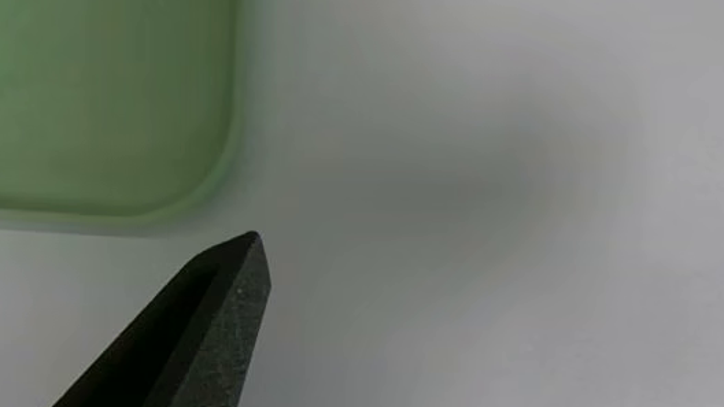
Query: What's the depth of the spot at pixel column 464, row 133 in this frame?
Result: roughly 10.8 inches
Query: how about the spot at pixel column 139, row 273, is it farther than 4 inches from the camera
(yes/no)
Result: yes
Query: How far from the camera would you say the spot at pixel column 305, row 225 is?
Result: roughly 11.0 inches
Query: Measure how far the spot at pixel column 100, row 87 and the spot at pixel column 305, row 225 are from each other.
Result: roughly 2.9 inches
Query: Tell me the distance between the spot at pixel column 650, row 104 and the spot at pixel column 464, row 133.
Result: roughly 2.3 inches
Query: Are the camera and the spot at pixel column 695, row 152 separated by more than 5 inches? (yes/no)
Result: yes
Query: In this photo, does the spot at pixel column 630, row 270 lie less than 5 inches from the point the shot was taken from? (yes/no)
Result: no
